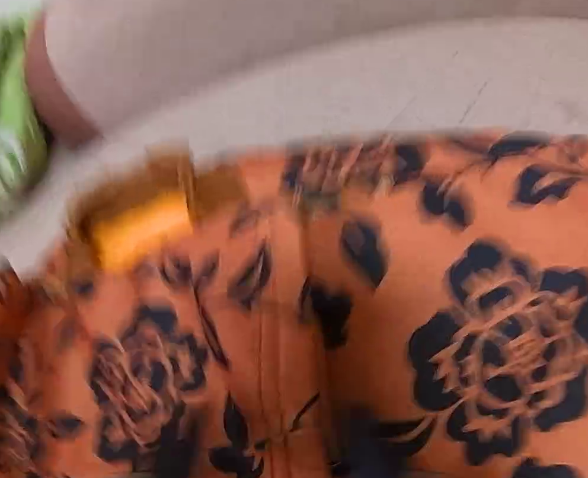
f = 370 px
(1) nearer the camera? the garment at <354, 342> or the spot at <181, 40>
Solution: The garment at <354, 342> is the nearer one.
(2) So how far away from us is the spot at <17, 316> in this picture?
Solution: Around 0.193 m.
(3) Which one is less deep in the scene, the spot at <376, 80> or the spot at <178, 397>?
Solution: The spot at <178, 397> is the nearer one.
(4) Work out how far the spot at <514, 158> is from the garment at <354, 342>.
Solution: About 0.107 m, straight-line.
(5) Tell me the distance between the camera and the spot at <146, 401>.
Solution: About 0.137 m.
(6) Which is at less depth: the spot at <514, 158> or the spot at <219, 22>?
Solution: The spot at <514, 158>, I think.
